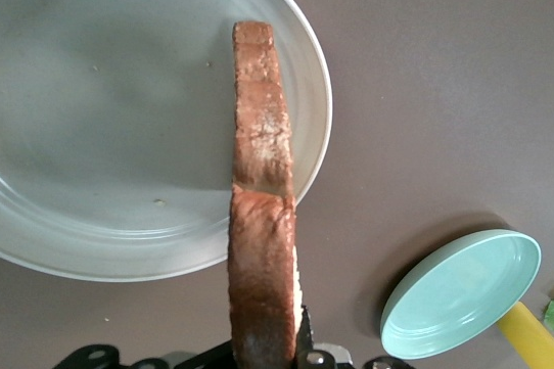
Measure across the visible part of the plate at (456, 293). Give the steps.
Real size ≈ 19.0 cm
Edges: (382, 341), (534, 241)
Apparent size = √((534 − 382)² + (341 − 241)²) = 182 px
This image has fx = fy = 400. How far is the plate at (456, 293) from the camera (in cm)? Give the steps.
Distance from the camera = focal length × real size ÷ apparent size = 400 × 19.0 ÷ 182 = 41.8 cm
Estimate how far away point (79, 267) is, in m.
0.229
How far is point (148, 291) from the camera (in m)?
0.292
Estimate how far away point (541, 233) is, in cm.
45.6
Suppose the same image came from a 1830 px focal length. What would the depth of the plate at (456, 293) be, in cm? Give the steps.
Distance from the camera = focal length × real size ÷ apparent size = 1830 × 19.0 ÷ 182 = 191.0 cm
